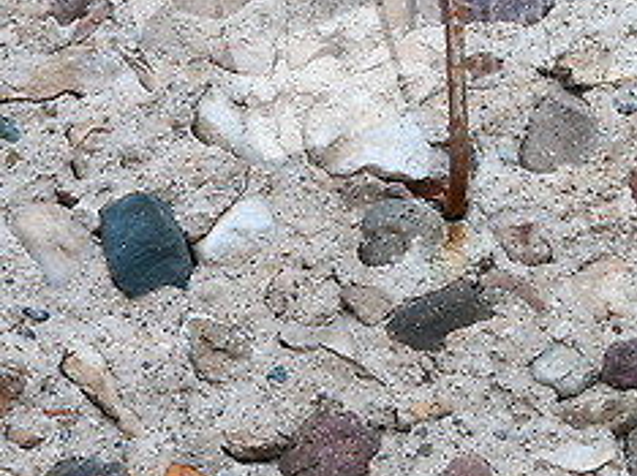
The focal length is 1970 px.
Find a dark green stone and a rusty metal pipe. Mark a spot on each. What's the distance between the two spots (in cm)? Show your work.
Dark green stone: pixel (142, 246), depth ≈ 219.1 cm
Rusty metal pipe: pixel (453, 1), depth ≈ 222.5 cm
Gap across the image ≈ 44.0 cm
Depth gap = 222.5 - 219.1 = 3.4 cm
Straight-line distance = √(gap across the image² + depth gap²) = √(44.0² + 3.4²) = 44.1 cm
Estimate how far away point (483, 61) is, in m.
2.340
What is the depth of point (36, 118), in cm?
226.2
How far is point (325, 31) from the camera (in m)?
2.349
